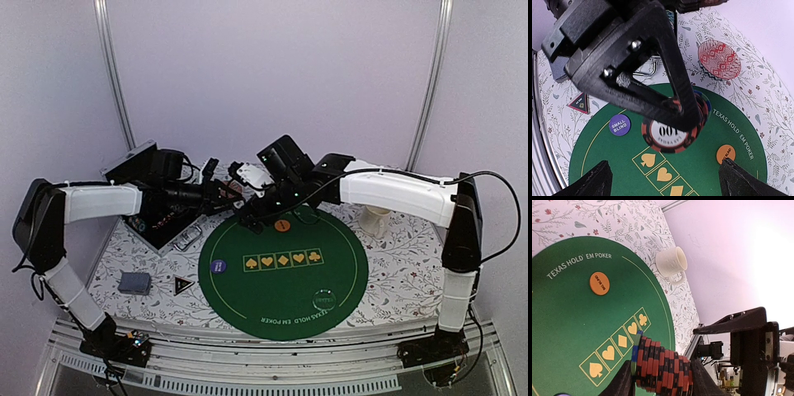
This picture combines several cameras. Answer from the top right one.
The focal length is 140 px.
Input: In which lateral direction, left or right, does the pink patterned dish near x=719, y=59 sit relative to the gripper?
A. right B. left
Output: A.
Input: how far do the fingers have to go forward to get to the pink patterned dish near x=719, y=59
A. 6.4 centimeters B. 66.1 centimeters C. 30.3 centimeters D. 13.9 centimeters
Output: C.
